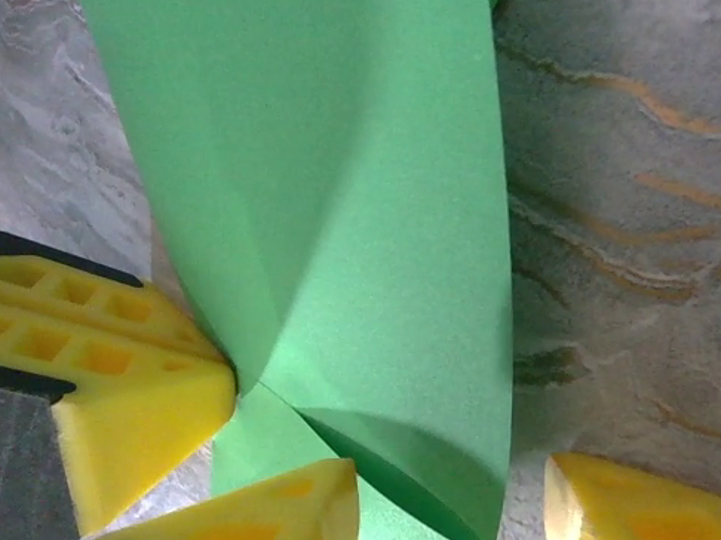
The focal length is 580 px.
forward gap from the gripper tips along the approach axis to the paper near (297, 54):
2.7 cm
L/R of the paper near (297, 54) w.r.t. gripper:
left
Image-frame vertical shift to point the fingers at the paper near (297, 54):
up
